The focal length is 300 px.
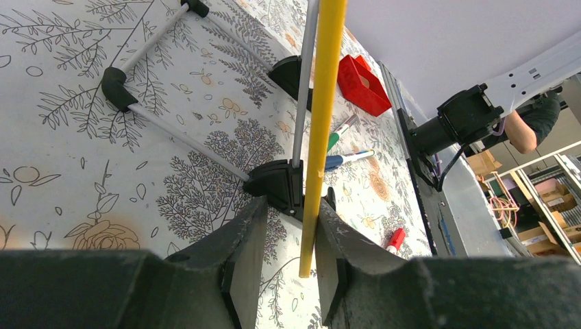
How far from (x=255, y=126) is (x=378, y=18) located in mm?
632

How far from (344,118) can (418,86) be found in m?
0.562

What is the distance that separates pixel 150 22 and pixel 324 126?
19.1 cm

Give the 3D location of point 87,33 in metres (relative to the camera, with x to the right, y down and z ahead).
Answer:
(-0.120, -0.079, 0.171)

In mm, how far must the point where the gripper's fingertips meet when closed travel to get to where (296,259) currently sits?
70

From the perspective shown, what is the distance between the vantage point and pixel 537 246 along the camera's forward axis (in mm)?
3261

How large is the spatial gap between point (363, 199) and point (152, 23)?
253 millimetres

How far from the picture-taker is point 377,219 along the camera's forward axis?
0.322 metres

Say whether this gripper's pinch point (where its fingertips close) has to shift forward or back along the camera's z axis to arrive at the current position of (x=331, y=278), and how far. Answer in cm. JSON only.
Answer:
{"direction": "back", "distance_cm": 7.9}

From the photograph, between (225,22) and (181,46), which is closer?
(181,46)

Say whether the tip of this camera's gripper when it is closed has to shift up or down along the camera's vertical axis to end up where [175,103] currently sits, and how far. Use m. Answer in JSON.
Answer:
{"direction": "up", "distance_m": 0.061}

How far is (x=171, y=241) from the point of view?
146mm

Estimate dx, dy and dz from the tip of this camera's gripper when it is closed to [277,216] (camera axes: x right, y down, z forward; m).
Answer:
(-0.008, 0.017, 0.062)

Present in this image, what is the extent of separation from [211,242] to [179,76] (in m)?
0.160

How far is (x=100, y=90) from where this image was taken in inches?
6.22

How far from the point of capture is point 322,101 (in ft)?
0.290

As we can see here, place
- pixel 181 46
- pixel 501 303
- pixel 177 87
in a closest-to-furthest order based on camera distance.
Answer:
1. pixel 501 303
2. pixel 177 87
3. pixel 181 46

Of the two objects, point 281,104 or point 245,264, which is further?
point 281,104

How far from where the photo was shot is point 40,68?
141 millimetres

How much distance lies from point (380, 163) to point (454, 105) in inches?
8.49

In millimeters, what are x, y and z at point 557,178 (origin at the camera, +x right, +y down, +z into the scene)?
(3043, 124, 3339)

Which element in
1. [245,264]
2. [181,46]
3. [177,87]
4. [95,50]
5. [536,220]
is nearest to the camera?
[245,264]

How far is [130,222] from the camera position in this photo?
0.448 ft

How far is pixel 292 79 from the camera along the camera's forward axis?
0.300 meters

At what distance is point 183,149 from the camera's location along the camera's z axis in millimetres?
180

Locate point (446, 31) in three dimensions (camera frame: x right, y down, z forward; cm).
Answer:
(38.9, -34.4, 73.4)

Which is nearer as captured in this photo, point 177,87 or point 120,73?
point 120,73
